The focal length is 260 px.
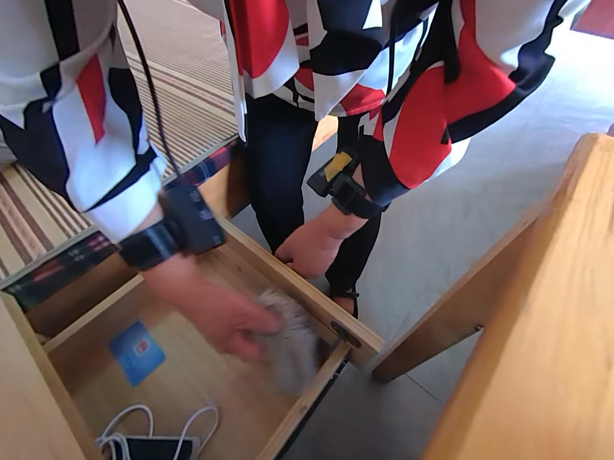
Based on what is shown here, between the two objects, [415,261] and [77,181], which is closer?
[77,181]

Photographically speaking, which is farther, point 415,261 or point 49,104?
point 415,261

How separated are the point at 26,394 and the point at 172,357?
16.8 centimetres

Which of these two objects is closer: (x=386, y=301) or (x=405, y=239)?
(x=386, y=301)

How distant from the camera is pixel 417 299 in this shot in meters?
0.869

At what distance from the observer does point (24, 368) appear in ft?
0.870

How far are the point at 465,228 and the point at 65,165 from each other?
45.88 inches

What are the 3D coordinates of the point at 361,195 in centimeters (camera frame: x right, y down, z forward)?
(6.1, -3.9, 29.5)

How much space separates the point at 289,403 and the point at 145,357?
0.229 m

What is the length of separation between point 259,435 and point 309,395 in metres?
0.099

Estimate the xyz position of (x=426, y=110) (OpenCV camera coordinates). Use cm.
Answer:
(10.4, -10.5, 23.0)

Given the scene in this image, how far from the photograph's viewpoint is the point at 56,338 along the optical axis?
35.6 centimetres

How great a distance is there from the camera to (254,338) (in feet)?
1.012

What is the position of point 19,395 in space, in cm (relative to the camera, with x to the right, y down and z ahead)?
(-27.5, 15.8, 25.1)

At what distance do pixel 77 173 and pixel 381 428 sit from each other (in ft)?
2.838

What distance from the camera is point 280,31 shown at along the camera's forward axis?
0.465 ft

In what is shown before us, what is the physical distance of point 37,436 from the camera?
9.26 inches

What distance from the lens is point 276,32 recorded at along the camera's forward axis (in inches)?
5.55

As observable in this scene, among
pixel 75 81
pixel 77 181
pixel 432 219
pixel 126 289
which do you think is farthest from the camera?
pixel 432 219

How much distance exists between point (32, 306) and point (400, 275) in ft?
2.988

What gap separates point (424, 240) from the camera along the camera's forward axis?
40.24 inches

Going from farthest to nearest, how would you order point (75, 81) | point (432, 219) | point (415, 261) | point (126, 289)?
point (432, 219) → point (415, 261) → point (126, 289) → point (75, 81)

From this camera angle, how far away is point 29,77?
0.179 m
